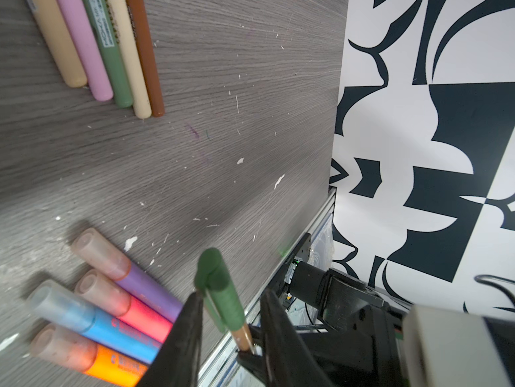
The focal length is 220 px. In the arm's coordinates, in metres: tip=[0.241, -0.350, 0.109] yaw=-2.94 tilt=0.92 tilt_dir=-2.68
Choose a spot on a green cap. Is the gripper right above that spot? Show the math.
Green cap: pixel (212, 281)
Going straight down, the gripper lands at: (215, 299)
Offset right in the picture ≈ -0.003 m
Offset up in the picture ≈ 0.011 m
Picture right, in the arm's axes = (cos(yaw), sin(yaw)) = (cos(-2.94), sin(-2.94)) = (-0.980, -0.200)
Picture up, in the arm's axes = (-sin(yaw), cos(yaw)) = (0.200, -0.980)
Move = offset right × picture right + offset up × picture up = -0.003 × (-0.980, -0.200) + 0.011 × (0.200, -0.980) = (0.005, -0.010) m
Goal = tip + move = (0.241, -0.350) + (0.005, -0.010) = (0.246, -0.360) m
Length of the move = √(0.005² + (-0.010)²) = 0.011 m
Lined up (within 0.02 m)? 0.011 < 0.02, so yes
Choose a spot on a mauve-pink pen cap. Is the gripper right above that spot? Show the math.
Mauve-pink pen cap: pixel (93, 247)
Going straight down, the gripper lands at: (215, 299)
Offset right in the picture ≈ -0.018 m
Offset up in the picture ≈ 0.003 m
Picture right, in the arm's axes = (cos(yaw), sin(yaw)) = (cos(-2.94), sin(-2.94)) = (-0.980, -0.200)
Picture up, in the arm's axes = (-sin(yaw), cos(yaw)) = (0.200, -0.980)
Move = offset right × picture right + offset up × picture up = -0.018 × (-0.980, -0.200) + 0.003 × (0.200, -0.980) = (0.018, 0.001) m
Goal = tip + move = (0.241, -0.350) + (0.018, 0.001) = (0.259, -0.349) m
Length of the move = √(0.018² + 0.001²) = 0.018 m
Lined up (within 0.02 m)? 0.018 < 0.02, so yes
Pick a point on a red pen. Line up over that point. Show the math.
Red pen: pixel (97, 289)
Going straight down, the gripper lands at: (215, 299)
Offset right in the picture ≈ -0.020 m
Offset up in the picture ≈ -0.022 m (as if seen from straight overhead; perspective puts the point's pixel above the landing spot)
Picture right, in the arm's axes = (cos(yaw), sin(yaw)) = (cos(-2.94), sin(-2.94)) = (-0.980, -0.200)
Picture up, in the arm's axes = (-sin(yaw), cos(yaw)) = (0.200, -0.980)
Move = offset right × picture right + offset up × picture up = -0.020 × (-0.980, -0.200) + (-0.022) × (0.200, -0.980) = (0.015, 0.026) m
Goal = tip + move = (0.241, -0.350) + (0.015, 0.026) = (0.256, -0.324) m
Length of the move = √(0.015² + 0.026²) = 0.030 m
Lined up to begin with (within 0.02 m)? 0.030 ≥ 0.02, so no
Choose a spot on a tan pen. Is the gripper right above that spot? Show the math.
Tan pen: pixel (77, 75)
Going straight down, the gripper lands at: (215, 299)
Offset right in the picture ≈ -0.013 m
Offset up in the picture ≈ 0.090 m
Picture right, in the arm's axes = (cos(yaw), sin(yaw)) = (cos(-2.94), sin(-2.94)) = (-0.980, -0.200)
Picture up, in the arm's axes = (-sin(yaw), cos(yaw)) = (0.200, -0.980)
Move = offset right × picture right + offset up × picture up = -0.013 × (-0.980, -0.200) + 0.090 × (0.200, -0.980) = (0.031, -0.086) m
Goal = tip + move = (0.241, -0.350) + (0.031, -0.086) = (0.272, -0.436) m
Length of the move = √(0.031² + (-0.086)²) = 0.091 m
Lined up (within 0.02 m)? 0.091 ≥ 0.02, so no
